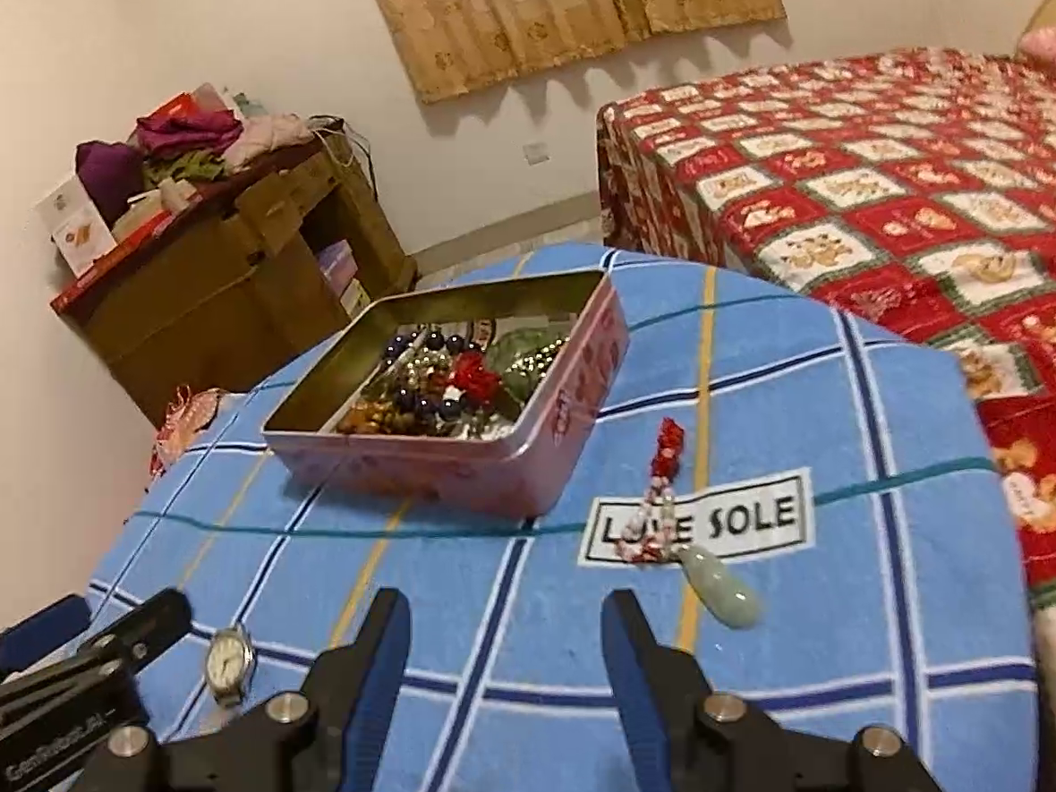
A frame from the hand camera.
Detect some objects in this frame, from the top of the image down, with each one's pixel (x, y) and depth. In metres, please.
- purple cloth: [165, 135], 1.165 m
- purple cloth: [112, 174], 1.025 m
- white box: [74, 224], 0.982 m
- red beaded jewelry: [470, 375], 0.322 m
- pink metal tin box: [522, 473], 0.240 m
- red beaded jewelry: [647, 537], 0.221 m
- green jade pendant: [729, 600], 0.182 m
- silver wristwatch: [231, 657], 0.252 m

